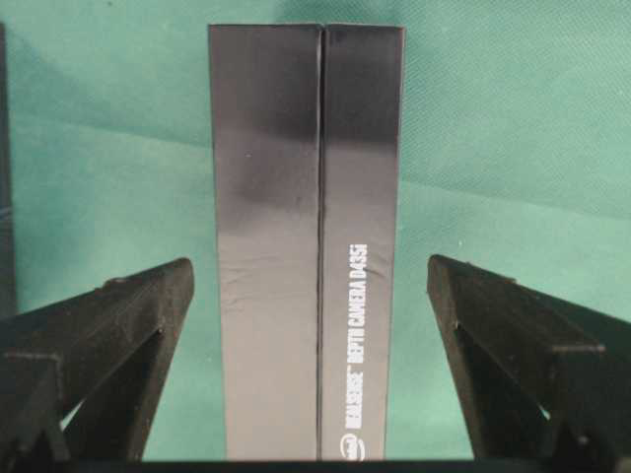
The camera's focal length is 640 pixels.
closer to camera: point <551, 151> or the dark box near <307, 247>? The dark box near <307, 247>.
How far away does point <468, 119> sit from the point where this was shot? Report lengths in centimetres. About 25.3 cm.
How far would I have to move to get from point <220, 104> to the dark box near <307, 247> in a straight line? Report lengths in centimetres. About 4.6 cm.
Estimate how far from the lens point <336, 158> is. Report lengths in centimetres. About 17.2 cm.
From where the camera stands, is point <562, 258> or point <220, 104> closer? Point <220, 104>.
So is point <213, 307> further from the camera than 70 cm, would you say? No.
